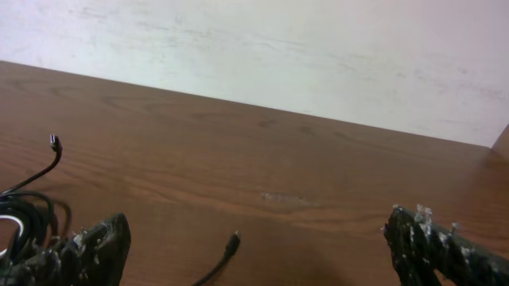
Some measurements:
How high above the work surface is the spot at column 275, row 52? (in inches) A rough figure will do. It's 5 inches up.
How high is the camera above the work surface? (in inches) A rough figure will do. It's 10 inches up.
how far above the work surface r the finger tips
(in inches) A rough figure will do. The drop is 7 inches.
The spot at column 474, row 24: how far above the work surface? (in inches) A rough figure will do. Its height is 10 inches.
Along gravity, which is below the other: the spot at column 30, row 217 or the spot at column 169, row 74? It's the spot at column 30, row 217.
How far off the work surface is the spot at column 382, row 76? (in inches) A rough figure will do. Its height is 5 inches.
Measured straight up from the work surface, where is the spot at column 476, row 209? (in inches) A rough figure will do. Its height is 0 inches.
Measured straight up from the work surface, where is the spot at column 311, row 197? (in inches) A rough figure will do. Its height is 0 inches.
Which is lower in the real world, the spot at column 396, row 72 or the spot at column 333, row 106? The spot at column 333, row 106 is lower.
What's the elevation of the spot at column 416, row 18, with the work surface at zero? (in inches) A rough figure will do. It's 9 inches up.
